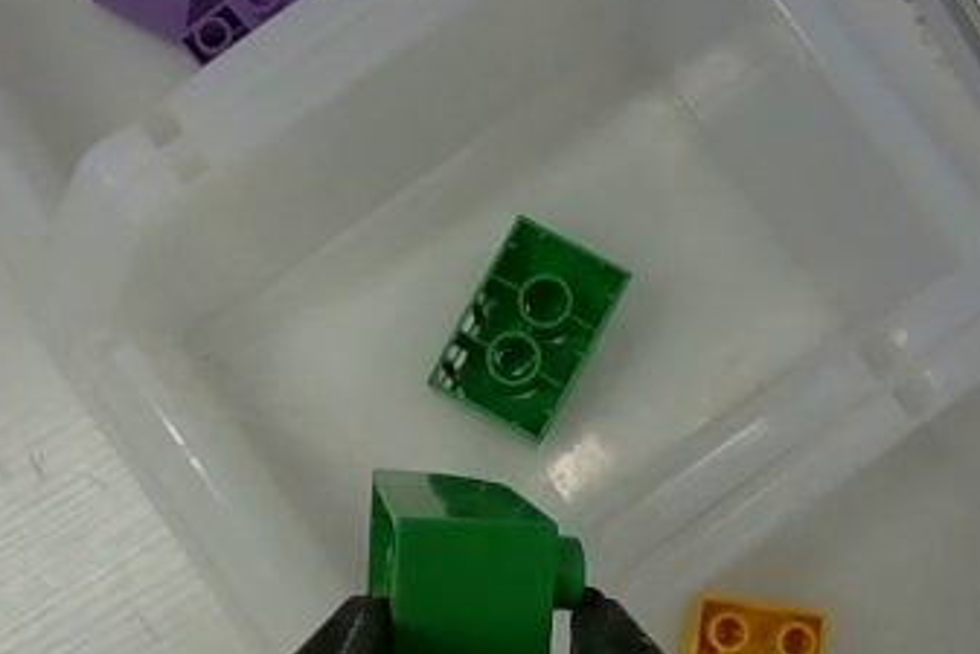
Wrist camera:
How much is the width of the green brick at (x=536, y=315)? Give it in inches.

1.3 inches

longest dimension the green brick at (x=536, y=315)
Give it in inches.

I make the green brick at (x=536, y=315) about 1.9 inches.

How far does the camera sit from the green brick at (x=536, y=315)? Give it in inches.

I'd say 11.2 inches.

